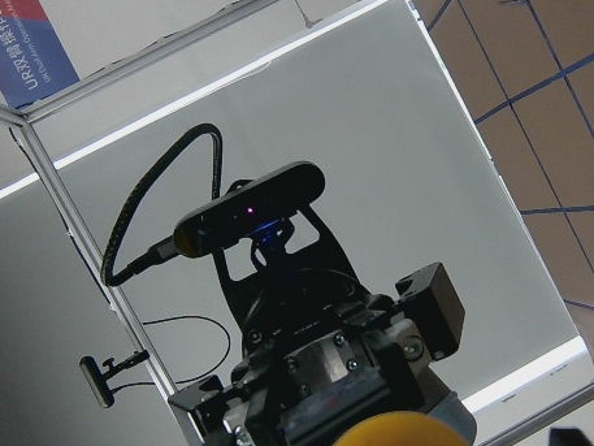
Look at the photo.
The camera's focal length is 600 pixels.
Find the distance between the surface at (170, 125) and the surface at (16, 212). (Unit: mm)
Best guess: 673 mm.
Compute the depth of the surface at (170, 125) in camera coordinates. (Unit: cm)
It's about 247.6 cm away.
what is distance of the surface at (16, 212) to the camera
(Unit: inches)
Depth: 94.9 in.
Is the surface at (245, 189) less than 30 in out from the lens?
yes
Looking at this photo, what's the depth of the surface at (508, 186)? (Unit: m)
1.393 m or so.
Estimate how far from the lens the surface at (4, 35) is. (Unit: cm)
245.5 cm.
